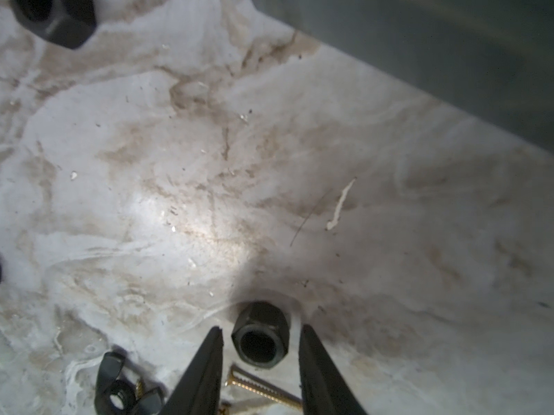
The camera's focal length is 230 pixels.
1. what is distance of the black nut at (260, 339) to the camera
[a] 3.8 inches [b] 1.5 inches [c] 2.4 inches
a
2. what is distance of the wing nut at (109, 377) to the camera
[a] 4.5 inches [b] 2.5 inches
a
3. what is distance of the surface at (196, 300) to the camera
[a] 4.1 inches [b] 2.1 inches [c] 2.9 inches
a
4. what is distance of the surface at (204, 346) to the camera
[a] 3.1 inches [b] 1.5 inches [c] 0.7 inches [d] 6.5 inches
a
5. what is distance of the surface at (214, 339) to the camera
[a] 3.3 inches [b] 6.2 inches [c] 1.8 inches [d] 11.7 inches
a
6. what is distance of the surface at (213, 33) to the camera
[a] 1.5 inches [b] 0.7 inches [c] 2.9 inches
c
